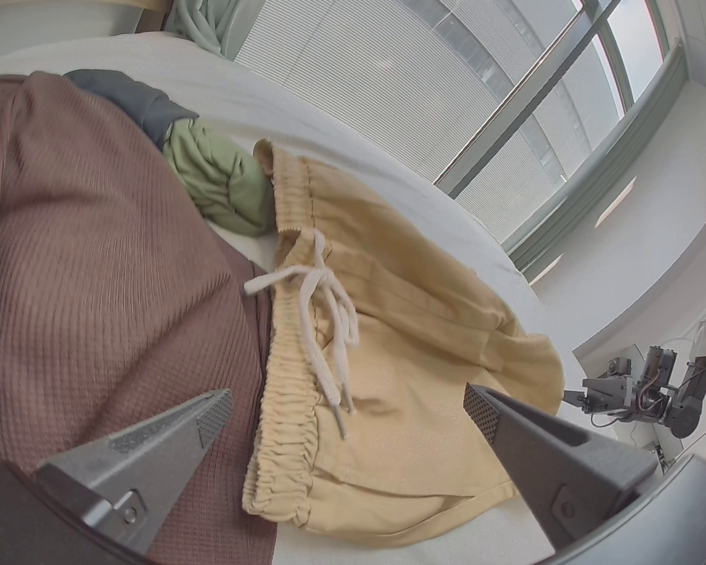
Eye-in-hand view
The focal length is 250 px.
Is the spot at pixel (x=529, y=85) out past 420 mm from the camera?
Yes.
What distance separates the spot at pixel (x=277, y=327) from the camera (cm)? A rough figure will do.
14
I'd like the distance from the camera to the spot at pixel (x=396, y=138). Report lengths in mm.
1178
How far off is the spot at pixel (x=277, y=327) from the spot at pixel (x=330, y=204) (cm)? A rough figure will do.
10
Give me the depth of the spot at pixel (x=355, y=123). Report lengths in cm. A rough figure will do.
108
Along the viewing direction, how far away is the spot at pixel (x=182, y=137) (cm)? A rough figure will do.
15
